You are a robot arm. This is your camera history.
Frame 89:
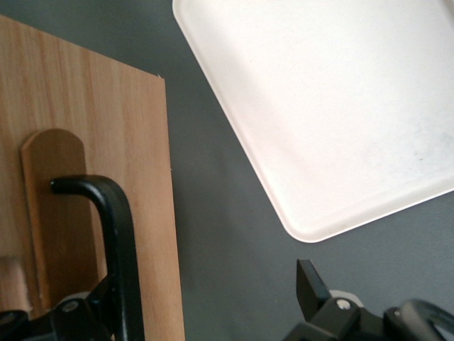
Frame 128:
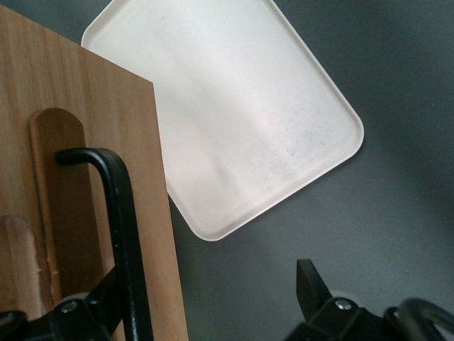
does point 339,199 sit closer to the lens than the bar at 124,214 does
No.
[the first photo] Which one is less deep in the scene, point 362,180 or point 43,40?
Point 43,40.
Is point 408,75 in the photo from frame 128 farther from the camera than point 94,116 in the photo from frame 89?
Yes.
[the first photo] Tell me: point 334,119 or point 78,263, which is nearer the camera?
Point 78,263.
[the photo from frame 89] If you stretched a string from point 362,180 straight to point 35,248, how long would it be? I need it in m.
0.330 meters.
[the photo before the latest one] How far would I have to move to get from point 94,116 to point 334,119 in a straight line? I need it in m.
0.273 meters.
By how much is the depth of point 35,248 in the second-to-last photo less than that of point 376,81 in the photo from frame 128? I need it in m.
0.208 meters.
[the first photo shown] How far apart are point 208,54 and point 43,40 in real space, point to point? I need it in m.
0.261 meters.
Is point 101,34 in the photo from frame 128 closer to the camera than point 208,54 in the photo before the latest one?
No.
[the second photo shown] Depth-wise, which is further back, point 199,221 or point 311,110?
Point 199,221.
